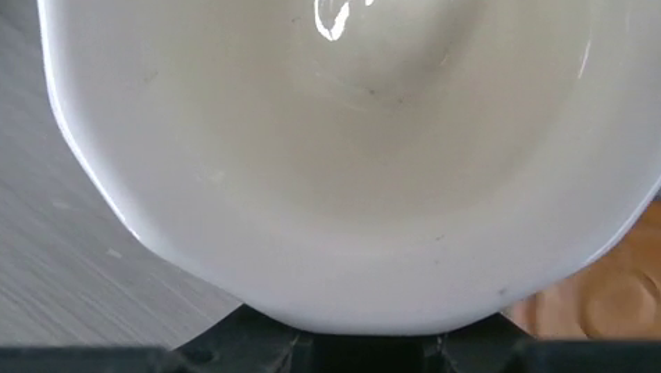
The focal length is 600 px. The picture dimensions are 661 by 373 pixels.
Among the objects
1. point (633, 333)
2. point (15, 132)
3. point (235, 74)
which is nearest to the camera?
point (235, 74)

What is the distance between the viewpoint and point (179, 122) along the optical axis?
0.284 ft

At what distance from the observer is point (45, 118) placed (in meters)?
0.30

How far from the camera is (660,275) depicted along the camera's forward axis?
0.27m

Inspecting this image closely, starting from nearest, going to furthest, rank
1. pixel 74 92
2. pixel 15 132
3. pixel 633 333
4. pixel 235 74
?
pixel 74 92, pixel 235 74, pixel 633 333, pixel 15 132

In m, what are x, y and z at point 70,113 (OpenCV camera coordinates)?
(-0.032, -0.009, 0.076)

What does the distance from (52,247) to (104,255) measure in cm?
2.6

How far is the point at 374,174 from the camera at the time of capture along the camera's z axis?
0.314ft

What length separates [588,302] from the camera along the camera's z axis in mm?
278

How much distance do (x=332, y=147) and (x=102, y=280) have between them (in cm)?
24.0

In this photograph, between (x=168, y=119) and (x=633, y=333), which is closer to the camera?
(x=168, y=119)

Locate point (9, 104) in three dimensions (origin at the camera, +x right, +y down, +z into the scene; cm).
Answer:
(-15.2, -3.9, 29.8)

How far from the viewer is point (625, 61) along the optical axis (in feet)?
0.26

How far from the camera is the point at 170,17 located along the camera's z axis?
0.289 feet

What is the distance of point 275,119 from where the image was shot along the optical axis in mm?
100

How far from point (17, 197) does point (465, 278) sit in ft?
0.92

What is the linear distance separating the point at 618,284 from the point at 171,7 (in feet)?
0.84

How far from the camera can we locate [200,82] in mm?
92

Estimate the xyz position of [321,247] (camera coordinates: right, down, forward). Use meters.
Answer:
(-0.001, 0.009, 0.085)

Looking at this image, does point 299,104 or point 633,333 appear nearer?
point 299,104

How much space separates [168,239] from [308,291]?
0.02m

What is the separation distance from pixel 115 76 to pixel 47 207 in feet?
0.81

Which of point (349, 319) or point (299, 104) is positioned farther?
point (299, 104)
